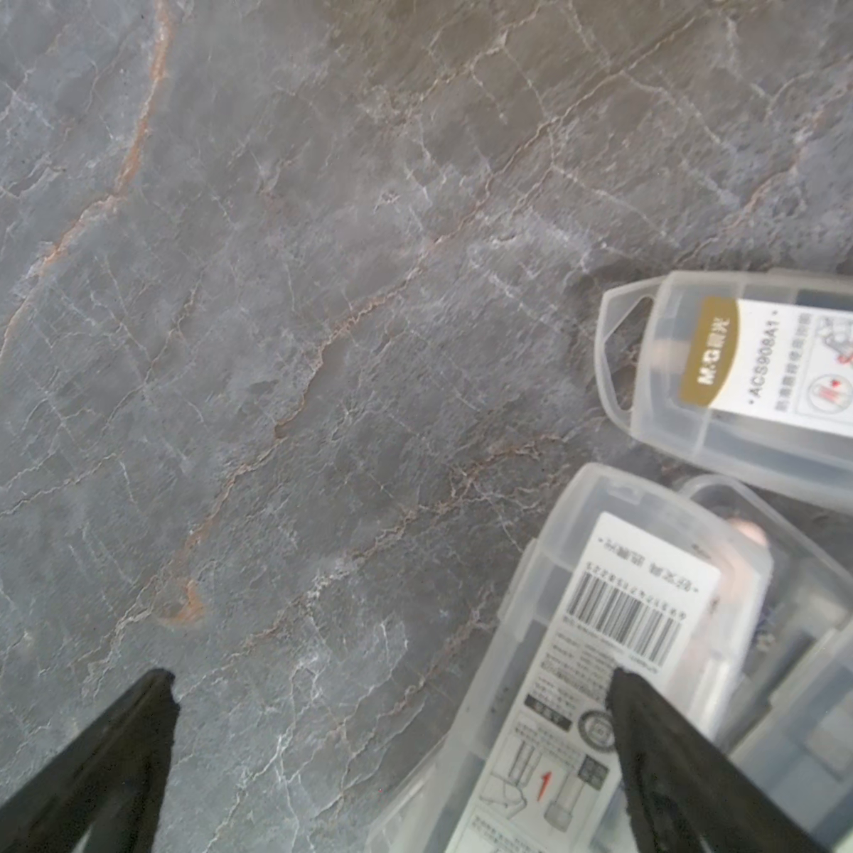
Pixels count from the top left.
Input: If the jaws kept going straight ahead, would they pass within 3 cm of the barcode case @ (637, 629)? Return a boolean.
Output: false
